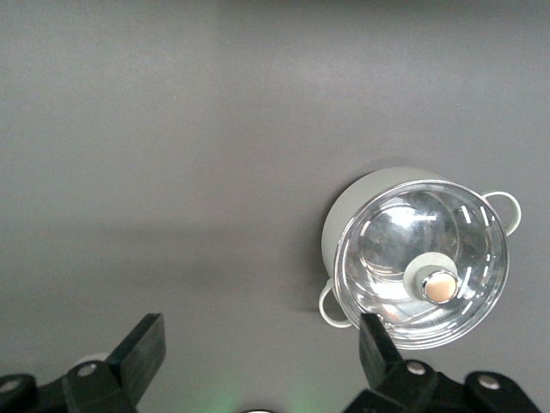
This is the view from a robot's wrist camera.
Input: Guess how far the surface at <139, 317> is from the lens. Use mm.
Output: About 612 mm
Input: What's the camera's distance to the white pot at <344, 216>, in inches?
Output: About 18.9 in
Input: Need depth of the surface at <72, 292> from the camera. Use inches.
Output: About 23.6 in
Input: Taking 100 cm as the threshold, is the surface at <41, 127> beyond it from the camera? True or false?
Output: False
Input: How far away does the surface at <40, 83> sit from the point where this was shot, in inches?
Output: About 20.3 in
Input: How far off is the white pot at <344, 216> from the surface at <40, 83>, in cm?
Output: About 51.3 cm
